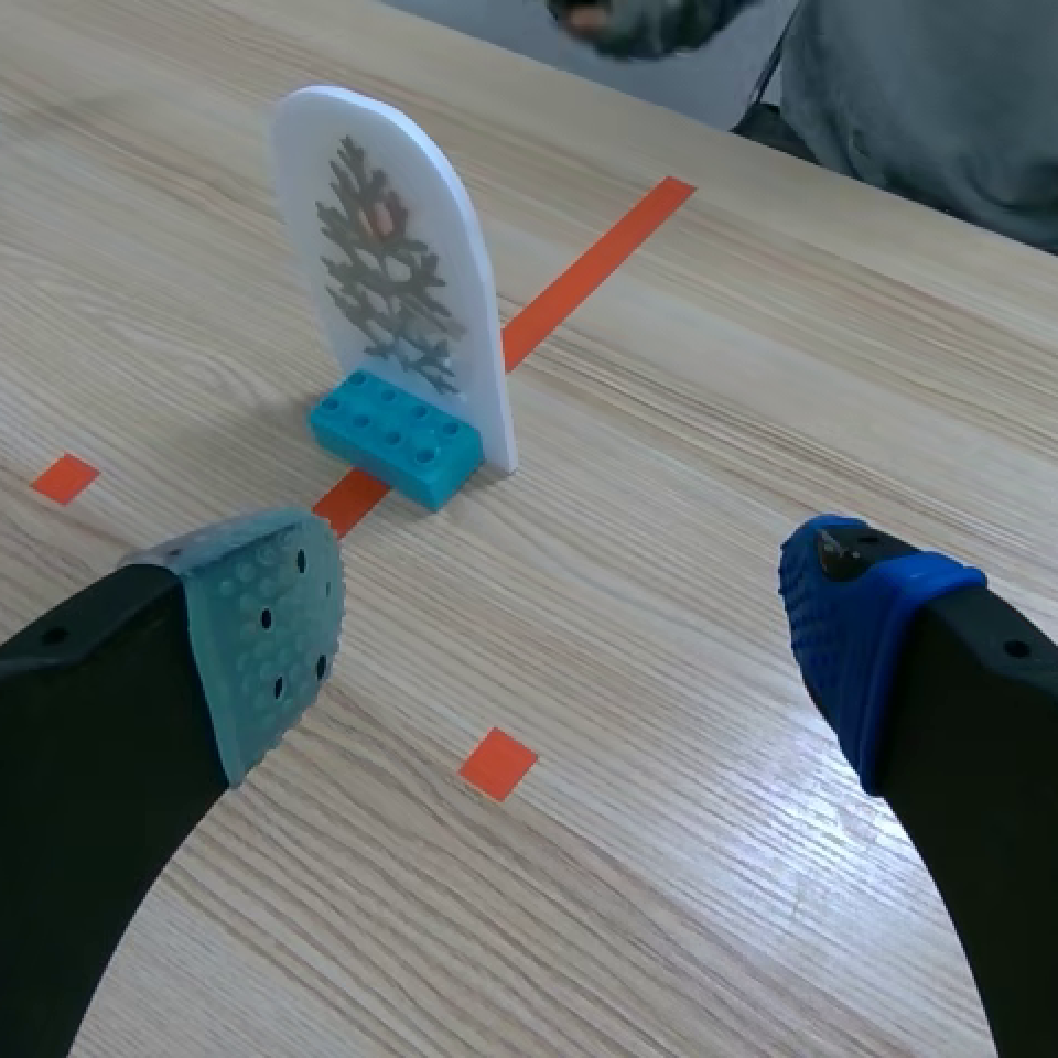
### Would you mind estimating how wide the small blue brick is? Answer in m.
~0.036 m.

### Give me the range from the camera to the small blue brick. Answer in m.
~0.346 m.

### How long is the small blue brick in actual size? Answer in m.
~0.067 m.

